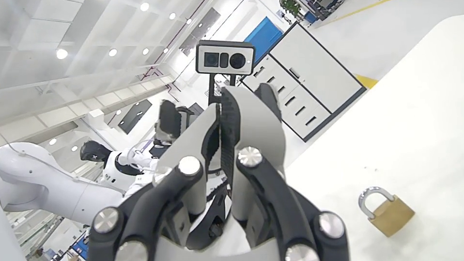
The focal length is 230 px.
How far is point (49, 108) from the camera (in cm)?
482.9
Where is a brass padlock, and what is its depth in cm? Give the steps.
Pixel: (385, 210)
Endpoints: (370, 222), (396, 196)
Span in the image = sqrt((396 - 370)^2 + (222 - 196)^2) = 37 px
Physical span ≈ 4.3 cm
Distance = focal length * physical span / span in the image = 230 * 4.3 / 37 = 26.7 cm
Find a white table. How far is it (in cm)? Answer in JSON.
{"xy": [452, 99], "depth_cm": 31.6}
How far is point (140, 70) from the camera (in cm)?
663.9
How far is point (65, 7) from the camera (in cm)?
349.1
